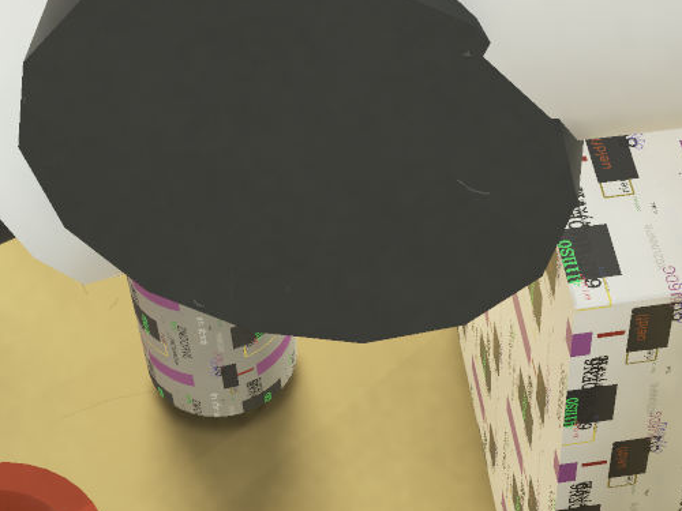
Camera-to-spot at (430, 25) range? Report lengths in inches. Leave out the unit.
10.1
Depth reading at the spot at (272, 166)? Report lengths in inches. Leave out the unit.
11.4
What's farther from the viewpoint: the spot at (516, 356) or the spot at (209, 169)?
spot at (516, 356)
